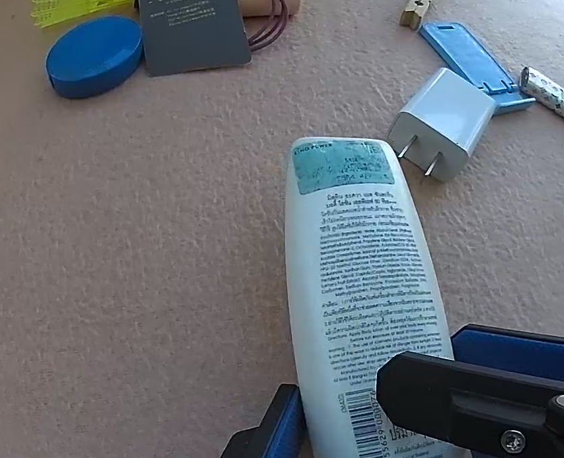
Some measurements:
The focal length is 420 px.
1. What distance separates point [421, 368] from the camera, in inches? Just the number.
3.4
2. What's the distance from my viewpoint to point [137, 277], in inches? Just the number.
5.6
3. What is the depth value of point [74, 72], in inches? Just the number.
6.6
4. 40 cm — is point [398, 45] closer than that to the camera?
Yes
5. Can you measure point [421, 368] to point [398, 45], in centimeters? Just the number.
19.2
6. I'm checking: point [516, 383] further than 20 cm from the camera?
No
